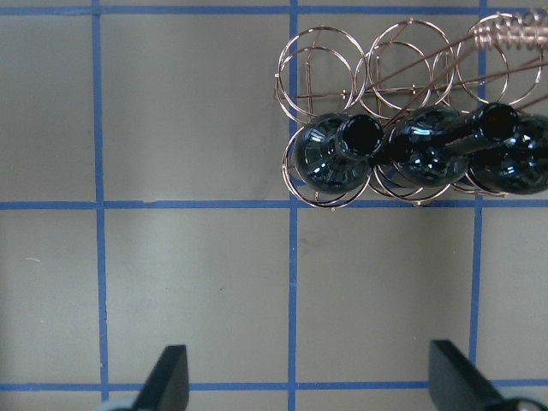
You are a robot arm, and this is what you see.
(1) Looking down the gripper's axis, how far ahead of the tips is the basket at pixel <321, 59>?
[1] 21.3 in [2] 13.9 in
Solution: 2
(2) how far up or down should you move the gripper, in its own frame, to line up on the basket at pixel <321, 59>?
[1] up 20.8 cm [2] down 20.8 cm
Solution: 1
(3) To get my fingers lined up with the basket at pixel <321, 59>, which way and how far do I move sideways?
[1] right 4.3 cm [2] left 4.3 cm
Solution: 1
